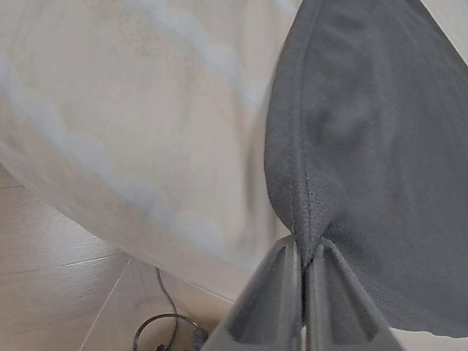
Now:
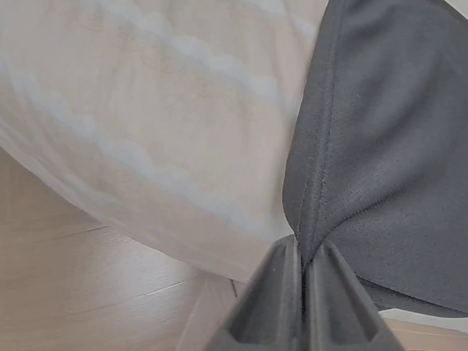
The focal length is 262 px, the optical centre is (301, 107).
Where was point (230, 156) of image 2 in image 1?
[161, 133]
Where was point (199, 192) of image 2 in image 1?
[115, 172]
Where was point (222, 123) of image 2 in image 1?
[159, 91]
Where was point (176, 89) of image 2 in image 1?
[111, 37]
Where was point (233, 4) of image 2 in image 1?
out of view
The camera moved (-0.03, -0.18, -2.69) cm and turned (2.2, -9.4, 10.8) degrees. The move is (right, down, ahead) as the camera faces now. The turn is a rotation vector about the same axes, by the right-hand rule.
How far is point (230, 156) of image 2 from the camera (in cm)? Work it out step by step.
Match in image 1: (161, 133)
Lens distortion: too large to triangulate
Estimated depth ≈ 13.6 cm
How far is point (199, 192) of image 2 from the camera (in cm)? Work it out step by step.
Match in image 1: (115, 172)
Lens distortion: too large to triangulate
Estimated depth ≈ 12.8 cm
